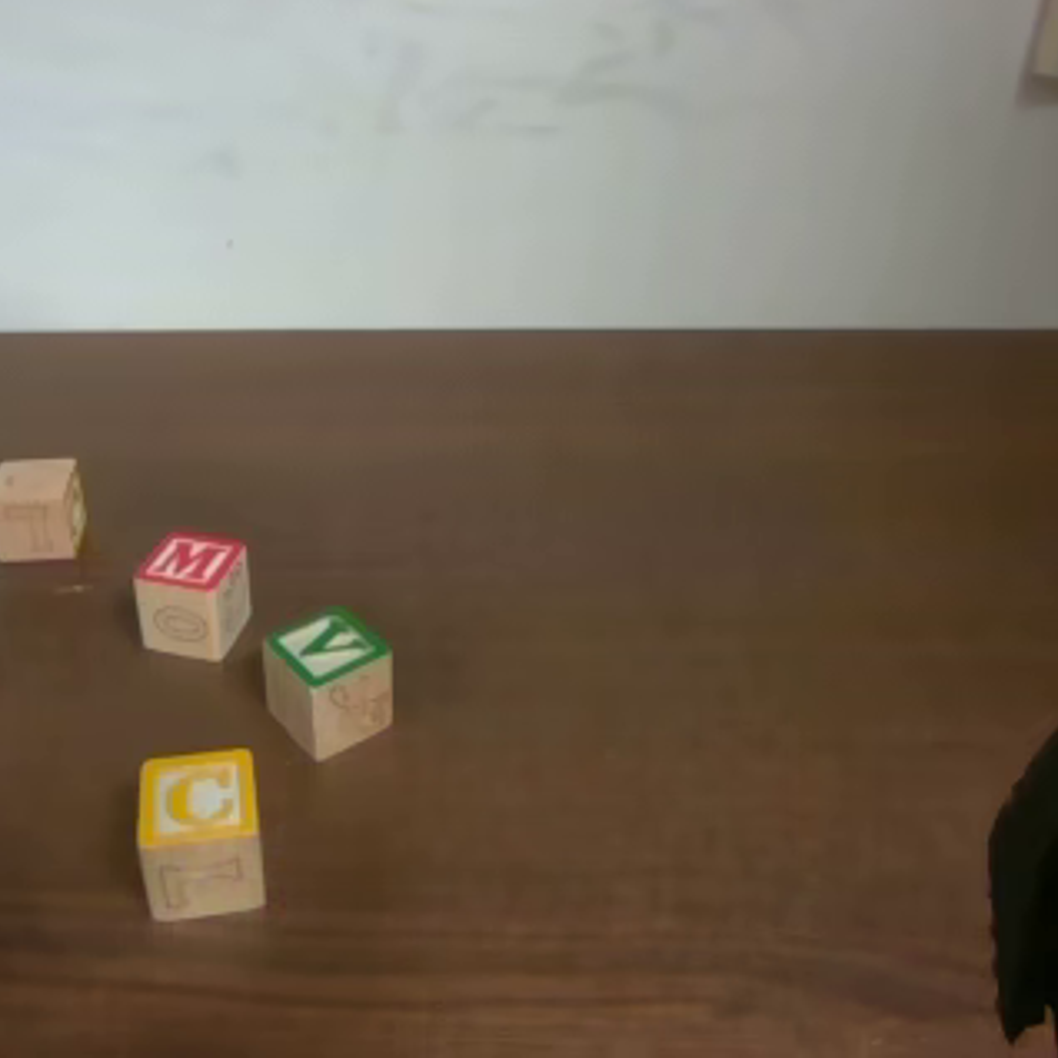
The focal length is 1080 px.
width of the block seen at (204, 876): 3.0 centimetres.
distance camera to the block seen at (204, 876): 28.2 centimetres.
